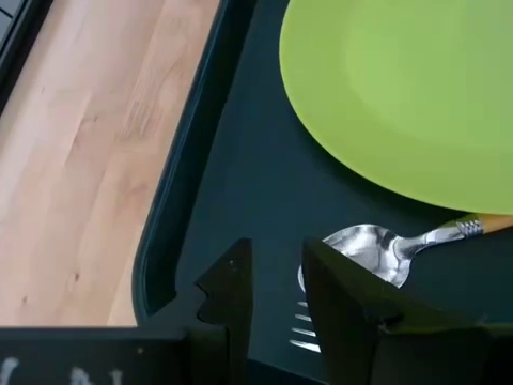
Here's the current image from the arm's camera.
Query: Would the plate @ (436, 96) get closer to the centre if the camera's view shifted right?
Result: yes
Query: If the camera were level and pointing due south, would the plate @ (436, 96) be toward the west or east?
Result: west
